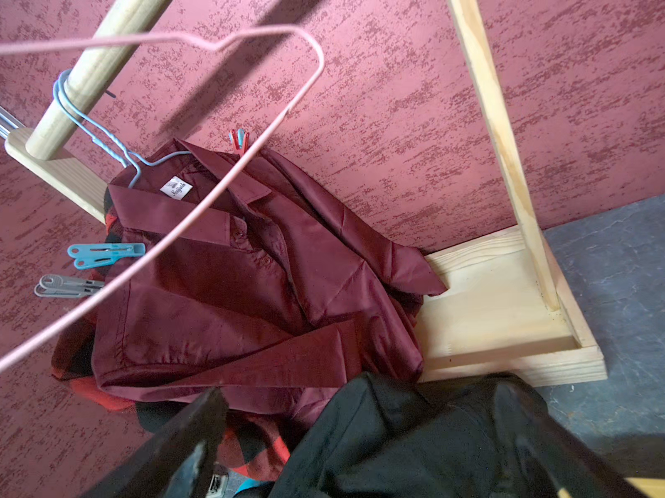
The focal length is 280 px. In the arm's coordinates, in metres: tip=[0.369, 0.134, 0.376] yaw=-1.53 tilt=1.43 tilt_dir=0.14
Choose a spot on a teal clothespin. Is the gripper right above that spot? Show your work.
Teal clothespin: at (105, 255)
Going straight down, the gripper lands: below the image
Error right in the image ≈ -0.246 m
Error up in the image ≈ 0.162 m
Image right, in the arm's axes = (cos(yaw), sin(yaw)) = (cos(-1.53), sin(-1.53)) = (0.041, -0.999)
Image up, in the arm's axes = (-sin(yaw), cos(yaw)) = (0.999, 0.041)
Move = error right · image right + error up · image up = -0.246 · (0.041, -0.999) + 0.162 · (0.999, 0.041) = (0.152, 0.252) m
Goal = tip + move = (0.369, 0.134) + (0.152, 0.252) = (0.521, 0.386) m
Distance to move = √(0.152² + 0.252²) = 0.294 m
Lined up (within 0.02 m)? 0.294 ≥ 0.02, so no
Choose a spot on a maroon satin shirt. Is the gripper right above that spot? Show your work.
Maroon satin shirt: at (238, 276)
Going straight down, the gripper lands: below the image
Error right in the image ≈ -0.229 m
Error up in the image ≈ 0.235 m
Image right, in the arm's axes = (cos(yaw), sin(yaw)) = (cos(-1.53), sin(-1.53)) = (0.041, -0.999)
Image up, in the arm's axes = (-sin(yaw), cos(yaw)) = (0.999, 0.041)
Move = error right · image right + error up · image up = -0.229 · (0.041, -0.999) + 0.235 · (0.999, 0.041) = (0.225, 0.238) m
Goal = tip + move = (0.369, 0.134) + (0.225, 0.238) = (0.594, 0.372) m
Distance to move = √(0.225² + 0.238²) = 0.328 m
Lined up (within 0.02 m)? 0.328 ≥ 0.02, so no
